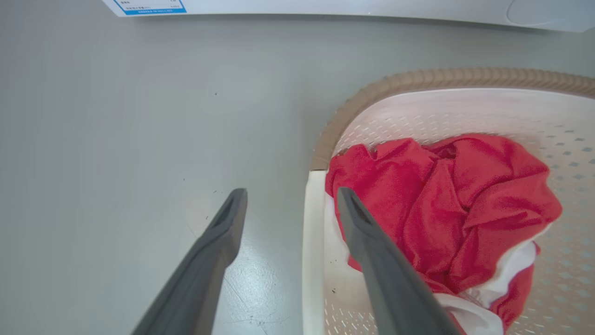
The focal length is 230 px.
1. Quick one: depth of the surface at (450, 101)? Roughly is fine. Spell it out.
Sixteen centimetres
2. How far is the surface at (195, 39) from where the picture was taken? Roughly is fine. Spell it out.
Twenty-seven centimetres
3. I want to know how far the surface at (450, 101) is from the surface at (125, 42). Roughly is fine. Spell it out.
Thirty-five centimetres
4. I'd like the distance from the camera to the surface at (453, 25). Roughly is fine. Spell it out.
Twenty-nine centimetres
